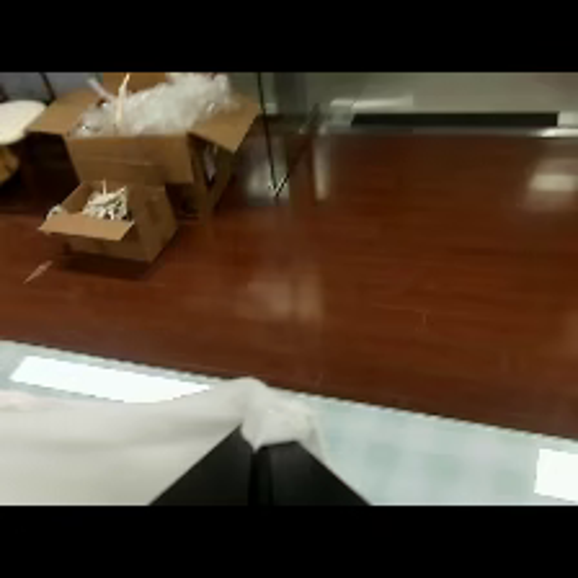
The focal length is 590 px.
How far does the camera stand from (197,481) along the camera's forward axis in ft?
0.467

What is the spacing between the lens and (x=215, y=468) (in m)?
0.150

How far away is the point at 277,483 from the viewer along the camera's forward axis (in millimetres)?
149

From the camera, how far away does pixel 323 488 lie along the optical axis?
0.138 meters
